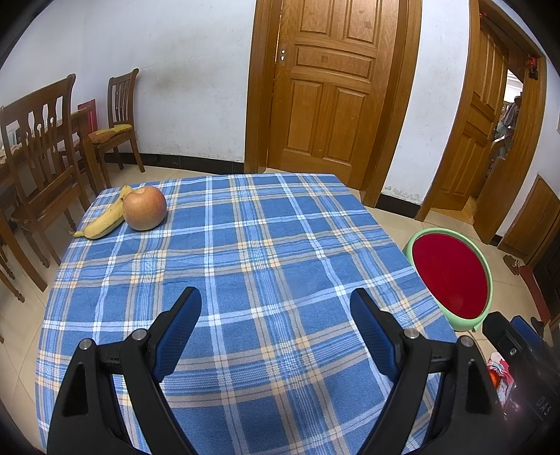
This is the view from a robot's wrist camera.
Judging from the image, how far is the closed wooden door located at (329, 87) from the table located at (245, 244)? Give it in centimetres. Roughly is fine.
About 141 centimetres apart.
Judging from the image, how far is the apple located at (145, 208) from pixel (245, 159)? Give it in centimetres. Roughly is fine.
About 128 centimetres apart.
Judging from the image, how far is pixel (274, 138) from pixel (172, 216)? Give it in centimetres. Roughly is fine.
About 141 centimetres apart.
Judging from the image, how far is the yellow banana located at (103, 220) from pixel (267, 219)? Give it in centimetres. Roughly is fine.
About 27 centimetres apart.
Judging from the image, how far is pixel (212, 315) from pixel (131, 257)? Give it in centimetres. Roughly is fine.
About 15 centimetres apart.
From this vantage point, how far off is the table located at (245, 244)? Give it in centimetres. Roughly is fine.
Roughly 30 centimetres from the viewpoint.
